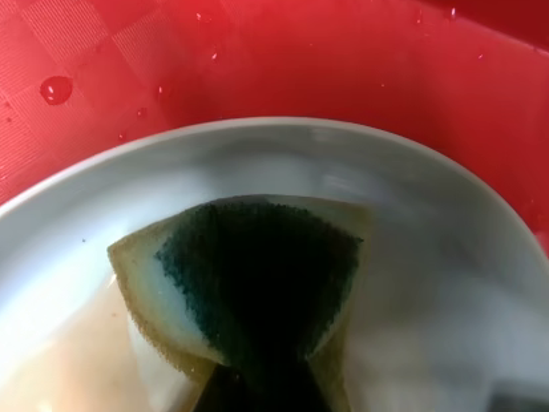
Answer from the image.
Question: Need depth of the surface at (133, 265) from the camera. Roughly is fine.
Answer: Somewhere near 9 cm.

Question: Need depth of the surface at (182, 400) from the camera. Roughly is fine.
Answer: Somewhere near 10 cm.

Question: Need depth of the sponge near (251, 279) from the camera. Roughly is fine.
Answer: Somewhere near 8 cm.

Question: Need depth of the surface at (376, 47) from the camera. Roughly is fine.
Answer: Somewhere near 11 cm.

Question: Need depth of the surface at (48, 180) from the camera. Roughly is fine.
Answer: Somewhere near 9 cm.

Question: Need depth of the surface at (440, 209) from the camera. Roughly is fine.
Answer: Somewhere near 11 cm.

